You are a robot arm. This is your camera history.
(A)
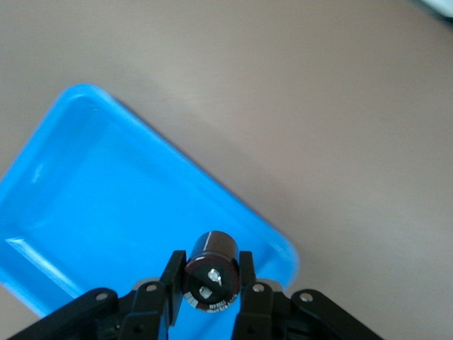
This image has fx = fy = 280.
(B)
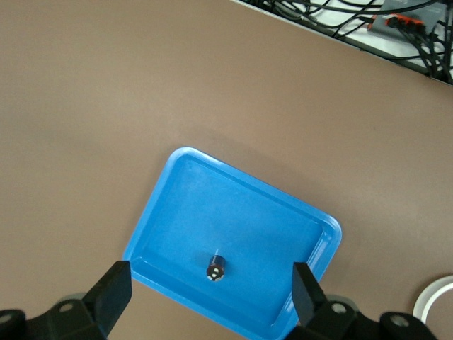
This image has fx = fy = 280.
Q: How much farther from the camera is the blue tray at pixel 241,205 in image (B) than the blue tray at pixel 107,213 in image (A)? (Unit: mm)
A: 163
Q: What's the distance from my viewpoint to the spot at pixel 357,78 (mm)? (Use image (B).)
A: 490
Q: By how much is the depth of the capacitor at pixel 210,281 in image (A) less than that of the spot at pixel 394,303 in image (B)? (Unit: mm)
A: 372
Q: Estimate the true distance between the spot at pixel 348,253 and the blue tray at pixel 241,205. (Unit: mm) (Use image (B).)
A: 218
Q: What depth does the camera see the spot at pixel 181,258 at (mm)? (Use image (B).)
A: 524
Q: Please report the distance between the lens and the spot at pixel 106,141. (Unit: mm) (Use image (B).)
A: 522
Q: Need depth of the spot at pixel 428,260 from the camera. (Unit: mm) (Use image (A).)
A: 325
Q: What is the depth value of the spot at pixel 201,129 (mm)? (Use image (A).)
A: 333
